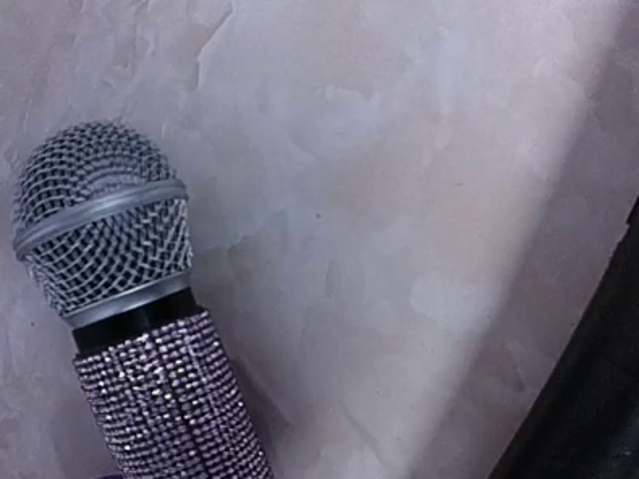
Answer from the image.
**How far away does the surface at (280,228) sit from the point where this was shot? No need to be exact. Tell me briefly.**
163 mm, roughly.

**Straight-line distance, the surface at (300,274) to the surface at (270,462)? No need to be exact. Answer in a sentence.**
They're about 61 mm apart.

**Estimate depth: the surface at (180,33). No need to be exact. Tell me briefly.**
Approximately 168 mm.

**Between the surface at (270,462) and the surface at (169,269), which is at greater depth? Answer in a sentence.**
My answer is the surface at (270,462).

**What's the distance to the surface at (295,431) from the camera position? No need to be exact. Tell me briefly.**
Somewhere near 166 mm.

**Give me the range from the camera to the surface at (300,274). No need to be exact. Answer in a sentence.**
That's 163 mm.

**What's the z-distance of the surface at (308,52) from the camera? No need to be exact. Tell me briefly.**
Estimated at 158 mm.

